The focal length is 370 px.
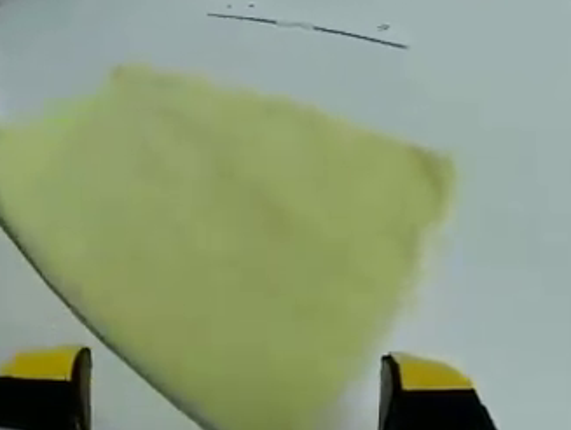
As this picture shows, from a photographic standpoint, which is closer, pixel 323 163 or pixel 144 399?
pixel 144 399

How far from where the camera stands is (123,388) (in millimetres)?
157

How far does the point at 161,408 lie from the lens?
0.152 meters

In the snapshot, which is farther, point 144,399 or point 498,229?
point 498,229

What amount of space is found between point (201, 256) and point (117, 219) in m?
0.069

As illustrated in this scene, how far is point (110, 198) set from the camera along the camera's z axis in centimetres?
24.0

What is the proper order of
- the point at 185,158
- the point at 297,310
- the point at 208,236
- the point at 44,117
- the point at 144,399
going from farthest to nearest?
the point at 44,117
the point at 185,158
the point at 208,236
the point at 297,310
the point at 144,399

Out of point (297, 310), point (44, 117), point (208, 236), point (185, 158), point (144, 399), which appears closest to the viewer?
point (144, 399)

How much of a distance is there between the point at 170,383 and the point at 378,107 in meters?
0.258

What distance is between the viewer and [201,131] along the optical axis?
282mm

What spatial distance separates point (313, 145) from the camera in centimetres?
26.6

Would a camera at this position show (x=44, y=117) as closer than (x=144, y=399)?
No

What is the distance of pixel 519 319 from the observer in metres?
0.174

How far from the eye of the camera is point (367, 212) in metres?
0.223

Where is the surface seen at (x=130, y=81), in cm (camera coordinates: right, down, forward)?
(-17.0, -14.8, 36.4)

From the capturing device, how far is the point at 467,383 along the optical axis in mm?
85

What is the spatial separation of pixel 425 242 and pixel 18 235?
28.4cm

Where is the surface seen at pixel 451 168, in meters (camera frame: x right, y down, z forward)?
(0.122, -0.031, 0.248)

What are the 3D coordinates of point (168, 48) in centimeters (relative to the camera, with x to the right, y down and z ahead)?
(-14.3, -21.0, 41.3)

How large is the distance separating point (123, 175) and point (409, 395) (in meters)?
0.240

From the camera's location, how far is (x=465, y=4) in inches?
17.60

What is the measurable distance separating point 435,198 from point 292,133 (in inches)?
4.59

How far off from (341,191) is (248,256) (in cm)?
7.2
